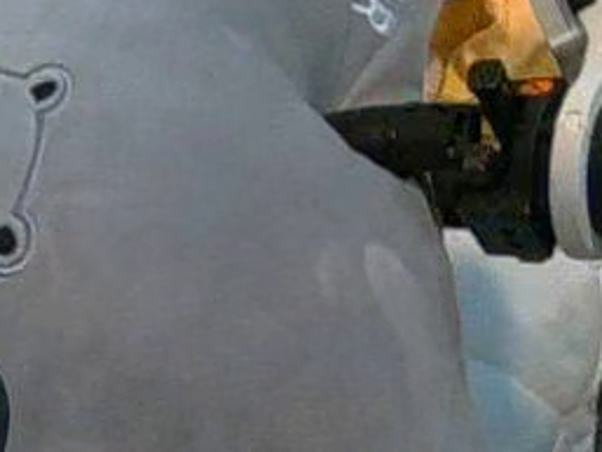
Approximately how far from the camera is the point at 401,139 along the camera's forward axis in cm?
35.7

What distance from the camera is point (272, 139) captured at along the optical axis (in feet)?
1.01

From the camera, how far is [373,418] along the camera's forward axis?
277 mm

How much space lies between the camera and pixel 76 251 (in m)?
0.26

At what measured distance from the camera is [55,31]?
0.30 m

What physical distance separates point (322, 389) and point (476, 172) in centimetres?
11.0

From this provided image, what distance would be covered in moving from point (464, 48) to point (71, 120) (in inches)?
13.33

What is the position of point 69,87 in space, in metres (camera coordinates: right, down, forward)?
(-0.070, -0.041, 0.289)

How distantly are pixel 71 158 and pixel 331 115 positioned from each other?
13.2 centimetres

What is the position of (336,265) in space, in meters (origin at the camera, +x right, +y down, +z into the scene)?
(0.010, 0.013, 0.294)

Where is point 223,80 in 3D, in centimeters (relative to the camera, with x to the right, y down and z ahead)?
(-2.5, -4.6, 31.6)

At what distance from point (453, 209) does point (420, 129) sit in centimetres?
3.1

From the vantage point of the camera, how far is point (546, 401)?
48.8 cm

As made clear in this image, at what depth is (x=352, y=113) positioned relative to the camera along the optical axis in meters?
0.38

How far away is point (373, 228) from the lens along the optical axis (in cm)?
31.0

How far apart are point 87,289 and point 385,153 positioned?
140mm

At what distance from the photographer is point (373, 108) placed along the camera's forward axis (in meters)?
0.38
